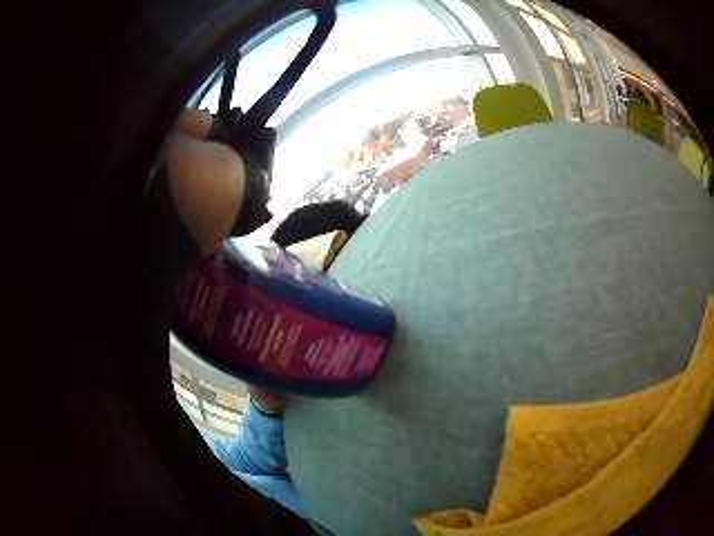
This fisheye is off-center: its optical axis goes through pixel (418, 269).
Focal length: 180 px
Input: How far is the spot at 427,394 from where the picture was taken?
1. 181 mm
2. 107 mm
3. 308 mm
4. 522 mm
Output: 2
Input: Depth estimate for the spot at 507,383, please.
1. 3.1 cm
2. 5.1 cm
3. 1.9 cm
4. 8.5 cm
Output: 4
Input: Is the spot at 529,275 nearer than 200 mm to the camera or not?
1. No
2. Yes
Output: 2
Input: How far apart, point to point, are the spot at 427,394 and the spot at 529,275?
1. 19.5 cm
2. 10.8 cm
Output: 2
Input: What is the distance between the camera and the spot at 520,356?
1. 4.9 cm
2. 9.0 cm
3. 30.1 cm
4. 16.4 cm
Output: 2
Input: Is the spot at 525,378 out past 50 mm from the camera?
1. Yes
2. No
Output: 1
